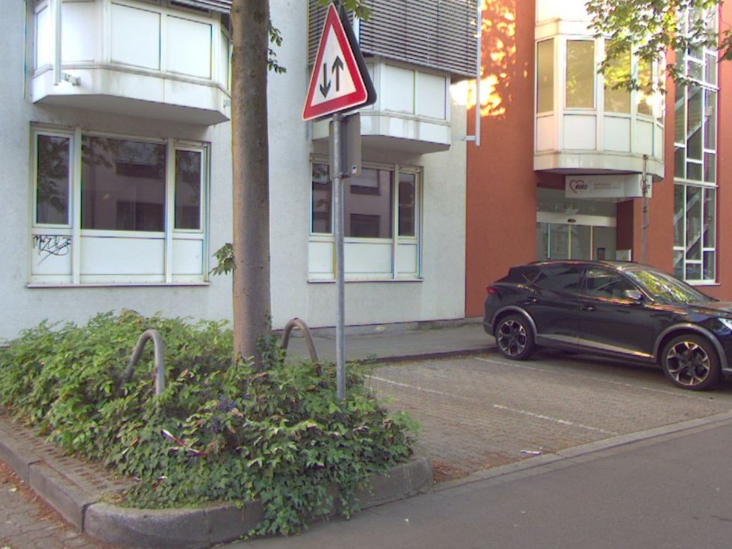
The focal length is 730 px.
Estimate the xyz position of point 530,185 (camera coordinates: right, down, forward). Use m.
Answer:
(4.24, -2.23, 19.36)

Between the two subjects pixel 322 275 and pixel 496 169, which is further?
pixel 496 169

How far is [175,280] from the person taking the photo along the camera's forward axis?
429 inches

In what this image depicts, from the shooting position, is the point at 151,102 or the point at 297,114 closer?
the point at 297,114

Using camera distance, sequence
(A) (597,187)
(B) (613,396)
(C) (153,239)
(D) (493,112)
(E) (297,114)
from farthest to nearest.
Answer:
(A) (597,187), (D) (493,112), (C) (153,239), (B) (613,396), (E) (297,114)

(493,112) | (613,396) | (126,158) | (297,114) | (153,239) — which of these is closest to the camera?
(297,114)

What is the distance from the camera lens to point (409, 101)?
12.5 m

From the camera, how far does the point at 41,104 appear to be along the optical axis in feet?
31.0

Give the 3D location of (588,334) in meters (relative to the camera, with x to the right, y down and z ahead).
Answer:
(3.08, 0.81, 10.59)

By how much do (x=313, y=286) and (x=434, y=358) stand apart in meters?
2.85

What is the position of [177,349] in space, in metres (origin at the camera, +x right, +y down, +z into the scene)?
(-1.38, 0.53, 5.25)

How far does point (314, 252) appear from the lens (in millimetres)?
12781

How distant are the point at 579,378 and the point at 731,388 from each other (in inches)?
70.1

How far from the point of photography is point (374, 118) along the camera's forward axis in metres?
11.9

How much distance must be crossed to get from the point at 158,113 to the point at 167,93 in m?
1.20

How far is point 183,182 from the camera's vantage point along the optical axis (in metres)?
13.6

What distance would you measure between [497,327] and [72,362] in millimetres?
7722

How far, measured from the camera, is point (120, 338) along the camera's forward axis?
220 inches

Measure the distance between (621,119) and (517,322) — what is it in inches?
303

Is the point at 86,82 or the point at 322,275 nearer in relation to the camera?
the point at 86,82

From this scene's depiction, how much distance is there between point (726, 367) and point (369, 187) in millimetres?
8921

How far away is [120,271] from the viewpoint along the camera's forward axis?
10402mm

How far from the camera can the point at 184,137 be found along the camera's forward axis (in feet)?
36.0
